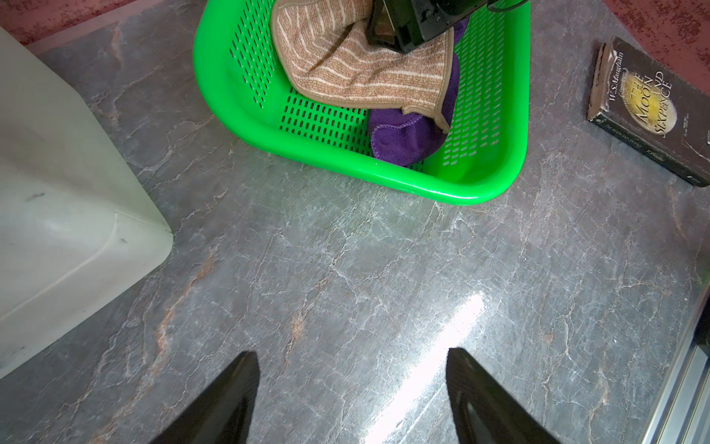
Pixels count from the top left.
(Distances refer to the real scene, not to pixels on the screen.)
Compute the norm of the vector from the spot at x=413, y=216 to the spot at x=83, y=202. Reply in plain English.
approx 0.265m
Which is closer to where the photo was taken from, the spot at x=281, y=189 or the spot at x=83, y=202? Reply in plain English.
the spot at x=83, y=202
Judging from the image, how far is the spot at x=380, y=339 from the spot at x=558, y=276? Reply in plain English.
~0.241m
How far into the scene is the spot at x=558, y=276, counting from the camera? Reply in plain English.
I'd say 0.310m.
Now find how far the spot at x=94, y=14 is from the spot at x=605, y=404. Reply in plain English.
Close to 0.703m.
